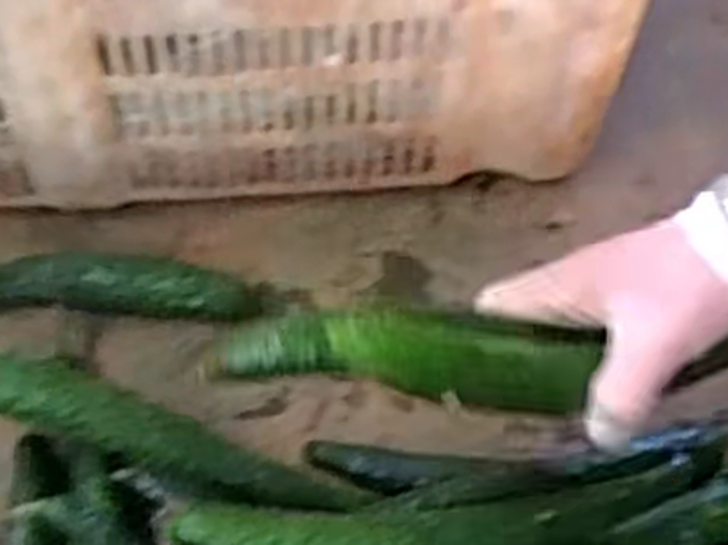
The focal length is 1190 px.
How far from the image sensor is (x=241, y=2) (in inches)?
21.90

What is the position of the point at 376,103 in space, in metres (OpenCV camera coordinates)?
(0.007, -0.089, 0.634)

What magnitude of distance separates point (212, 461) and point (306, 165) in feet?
0.610

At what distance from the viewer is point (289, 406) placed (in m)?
0.613

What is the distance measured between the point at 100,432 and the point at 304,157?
19.4cm

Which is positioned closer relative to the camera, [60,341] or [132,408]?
[132,408]

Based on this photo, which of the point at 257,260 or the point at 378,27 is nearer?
the point at 378,27

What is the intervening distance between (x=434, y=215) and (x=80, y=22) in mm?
240

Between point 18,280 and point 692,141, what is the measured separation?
1.349 ft

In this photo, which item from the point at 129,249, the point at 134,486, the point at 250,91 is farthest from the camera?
the point at 129,249

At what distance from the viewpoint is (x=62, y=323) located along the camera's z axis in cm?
64.5

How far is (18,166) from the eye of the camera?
2.124 ft

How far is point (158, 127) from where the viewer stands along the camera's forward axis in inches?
24.72

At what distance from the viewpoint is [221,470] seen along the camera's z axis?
0.567 metres

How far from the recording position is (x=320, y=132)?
2.116 ft

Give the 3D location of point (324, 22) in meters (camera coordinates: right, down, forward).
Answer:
(-0.019, -0.118, 0.571)

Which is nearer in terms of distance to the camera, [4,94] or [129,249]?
[4,94]

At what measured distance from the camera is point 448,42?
1.978 feet

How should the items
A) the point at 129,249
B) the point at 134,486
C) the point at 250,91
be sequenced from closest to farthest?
the point at 134,486, the point at 250,91, the point at 129,249

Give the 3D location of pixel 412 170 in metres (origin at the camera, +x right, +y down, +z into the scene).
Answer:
(0.028, -0.058, 0.684)

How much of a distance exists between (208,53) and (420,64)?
0.107m

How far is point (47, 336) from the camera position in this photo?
25.36 inches

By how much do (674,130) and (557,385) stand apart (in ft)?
1.061
